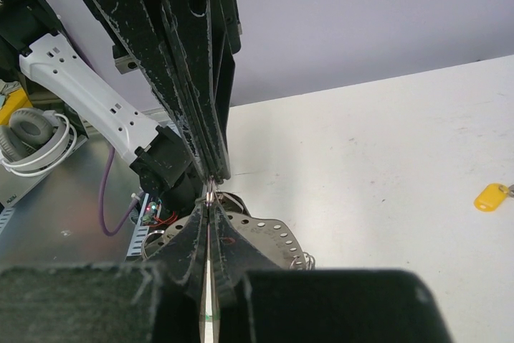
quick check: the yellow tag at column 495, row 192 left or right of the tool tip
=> Right
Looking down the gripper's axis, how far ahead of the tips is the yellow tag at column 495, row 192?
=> 15.3 cm
